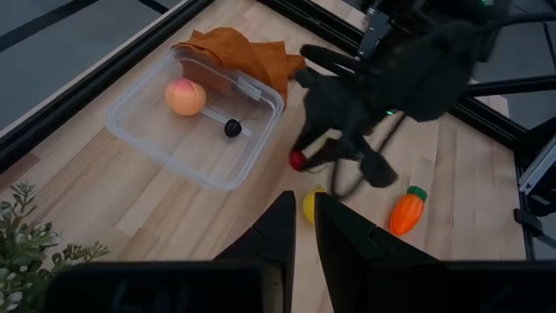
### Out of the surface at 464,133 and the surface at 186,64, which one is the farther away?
surface at 464,133

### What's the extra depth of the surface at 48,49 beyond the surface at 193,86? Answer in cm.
99.0

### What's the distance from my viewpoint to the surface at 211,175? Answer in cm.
37.5

